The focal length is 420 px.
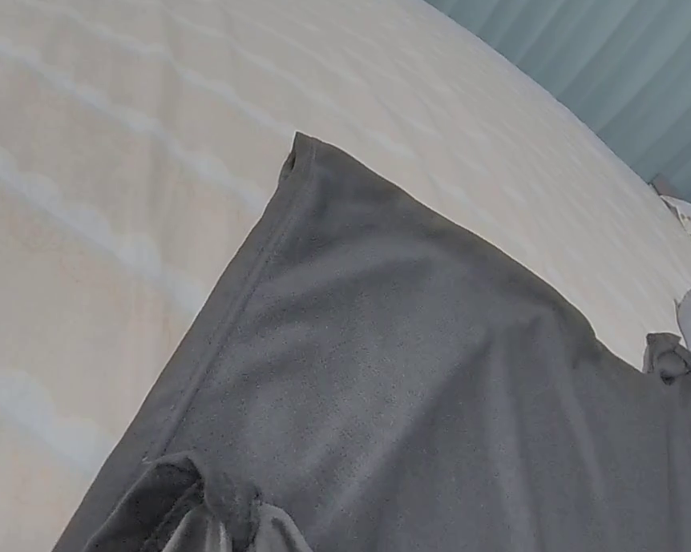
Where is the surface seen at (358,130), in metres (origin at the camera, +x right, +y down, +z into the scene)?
(0.013, -0.115, 0.330)

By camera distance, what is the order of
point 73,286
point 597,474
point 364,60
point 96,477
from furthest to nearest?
1. point 364,60
2. point 597,474
3. point 73,286
4. point 96,477

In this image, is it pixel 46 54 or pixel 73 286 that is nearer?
pixel 73 286

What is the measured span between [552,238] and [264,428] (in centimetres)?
38.4

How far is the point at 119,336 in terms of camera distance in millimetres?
136

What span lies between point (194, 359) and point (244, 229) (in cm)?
7.9

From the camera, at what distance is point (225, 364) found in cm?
14.5

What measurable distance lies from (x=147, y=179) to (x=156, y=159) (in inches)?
0.68

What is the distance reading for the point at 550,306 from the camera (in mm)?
292

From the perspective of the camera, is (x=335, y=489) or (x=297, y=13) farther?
(x=297, y=13)

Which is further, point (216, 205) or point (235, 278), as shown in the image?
point (216, 205)

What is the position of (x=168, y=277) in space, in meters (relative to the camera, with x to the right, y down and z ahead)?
(-0.072, 0.000, 0.161)

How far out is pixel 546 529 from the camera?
185 mm

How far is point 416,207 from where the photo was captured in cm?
27.2

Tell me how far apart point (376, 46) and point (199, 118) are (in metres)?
0.36

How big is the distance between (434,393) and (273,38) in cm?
35.0

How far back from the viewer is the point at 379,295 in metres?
0.21

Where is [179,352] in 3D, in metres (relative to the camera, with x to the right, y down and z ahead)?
(-0.060, 0.029, 0.144)

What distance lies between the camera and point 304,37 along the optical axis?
0.41m

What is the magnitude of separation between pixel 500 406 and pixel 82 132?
0.855 feet

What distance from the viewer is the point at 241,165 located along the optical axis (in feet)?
0.75

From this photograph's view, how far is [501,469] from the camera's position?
19.0cm

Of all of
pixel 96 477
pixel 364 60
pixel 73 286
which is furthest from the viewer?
pixel 364 60
